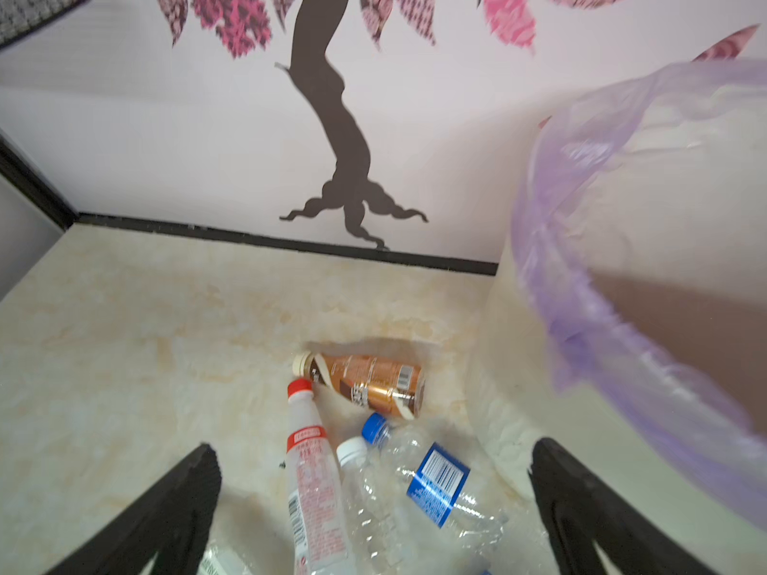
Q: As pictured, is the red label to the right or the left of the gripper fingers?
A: Left.
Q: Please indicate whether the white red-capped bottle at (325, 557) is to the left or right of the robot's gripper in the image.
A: Left.
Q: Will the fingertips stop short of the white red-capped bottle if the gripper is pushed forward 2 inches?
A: Yes.
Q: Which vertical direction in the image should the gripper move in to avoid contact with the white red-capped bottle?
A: Up.
